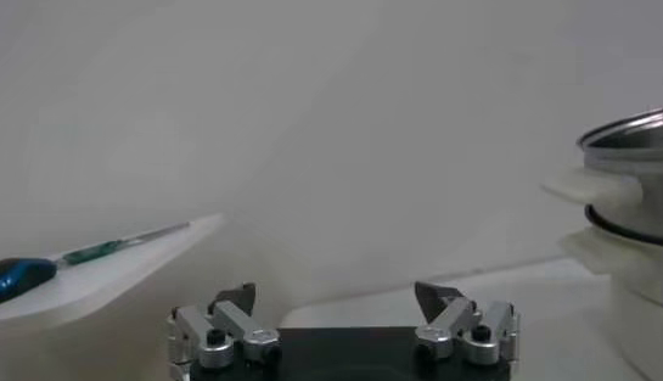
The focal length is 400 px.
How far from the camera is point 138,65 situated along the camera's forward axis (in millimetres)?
669

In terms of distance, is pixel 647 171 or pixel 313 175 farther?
pixel 313 175

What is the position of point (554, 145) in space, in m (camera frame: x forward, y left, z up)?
(0.641, -0.346, 0.070)

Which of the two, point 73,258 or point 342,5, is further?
point 342,5

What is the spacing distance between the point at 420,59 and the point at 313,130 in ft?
0.661

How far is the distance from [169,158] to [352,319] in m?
0.415

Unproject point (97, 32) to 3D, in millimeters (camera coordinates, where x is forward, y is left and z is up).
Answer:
(662, 396, 268)

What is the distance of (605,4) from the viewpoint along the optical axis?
1.979ft

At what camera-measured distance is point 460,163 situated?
0.658 metres

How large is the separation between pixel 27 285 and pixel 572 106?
759mm

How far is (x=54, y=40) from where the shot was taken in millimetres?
670

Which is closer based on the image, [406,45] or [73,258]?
[73,258]

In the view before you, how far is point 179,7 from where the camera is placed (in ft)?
2.118

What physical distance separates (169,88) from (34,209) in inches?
14.38

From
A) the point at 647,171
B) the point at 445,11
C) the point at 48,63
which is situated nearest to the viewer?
the point at 647,171

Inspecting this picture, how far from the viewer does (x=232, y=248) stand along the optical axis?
0.720 m

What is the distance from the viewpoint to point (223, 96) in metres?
0.669

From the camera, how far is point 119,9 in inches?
25.65

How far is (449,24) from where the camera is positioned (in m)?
0.624

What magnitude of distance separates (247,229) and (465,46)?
465 mm

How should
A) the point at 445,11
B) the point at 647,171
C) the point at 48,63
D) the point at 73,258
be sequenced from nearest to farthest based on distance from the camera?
the point at 647,171
the point at 73,258
the point at 445,11
the point at 48,63

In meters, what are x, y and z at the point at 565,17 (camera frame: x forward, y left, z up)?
(0.611, -0.344, 0.254)
